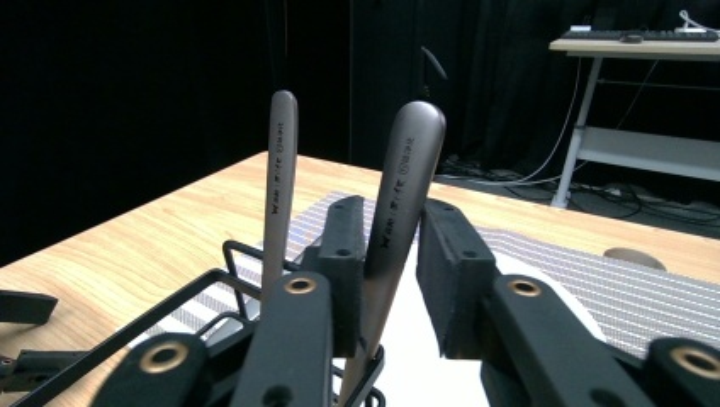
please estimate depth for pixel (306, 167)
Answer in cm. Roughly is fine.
The depth is 59 cm.
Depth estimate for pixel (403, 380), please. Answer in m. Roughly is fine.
Pixel (403, 380) sits about 0.24 m away.
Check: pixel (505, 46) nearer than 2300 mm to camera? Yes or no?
Yes.
